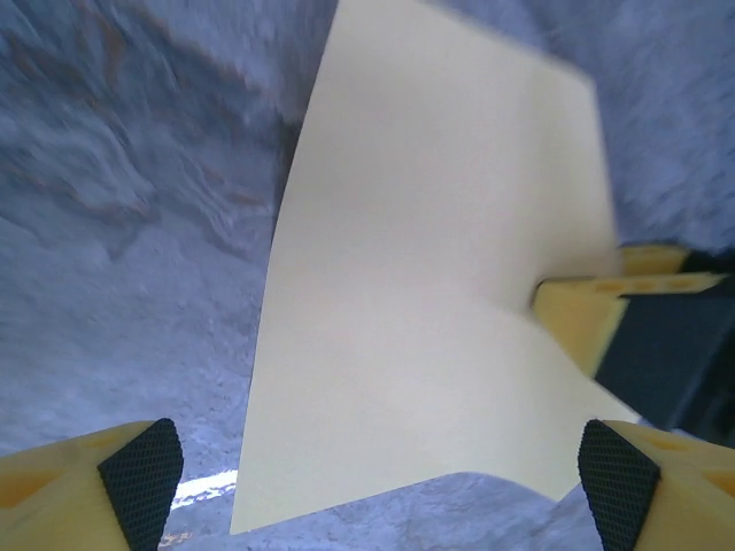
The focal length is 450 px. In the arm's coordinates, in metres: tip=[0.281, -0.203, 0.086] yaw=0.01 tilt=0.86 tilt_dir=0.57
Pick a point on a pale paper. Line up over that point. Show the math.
Pale paper: pixel (448, 183)
Where the gripper would land: (222, 380)
Offset right in the image ~ 0.100 m
Offset up in the image ~ 0.073 m
Image right, in the arm's axes = (cos(yaw), sin(yaw)) = (cos(0.01), sin(0.01)) = (1.000, 0.010)
Image up, in the arm's axes = (-sin(yaw), cos(yaw)) = (-0.010, 1.000)
Move = offset right * image right + offset up * image up = 0.100 * (1.000, 0.010) + 0.073 * (-0.010, 1.000) = (0.099, 0.074) m
Goal = tip + move = (0.281, -0.203) + (0.099, 0.074) = (0.380, -0.129) m
Length of the move = sqrt(0.099**2 + 0.074**2) = 0.124 m
Lined up before moving (within 0.02 m)? 0.124 >= 0.02, so no
